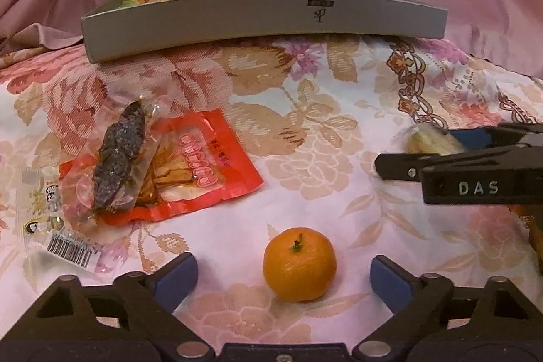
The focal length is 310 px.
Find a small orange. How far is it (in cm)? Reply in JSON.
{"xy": [300, 264], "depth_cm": 13.3}
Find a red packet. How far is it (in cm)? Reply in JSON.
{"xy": [206, 165], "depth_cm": 19.9}
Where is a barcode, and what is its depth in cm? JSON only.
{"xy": [70, 249], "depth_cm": 13.6}
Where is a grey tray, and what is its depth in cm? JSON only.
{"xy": [264, 23], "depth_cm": 21.1}
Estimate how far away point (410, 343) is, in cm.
6.0
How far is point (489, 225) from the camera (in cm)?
18.2
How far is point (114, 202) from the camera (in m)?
0.157
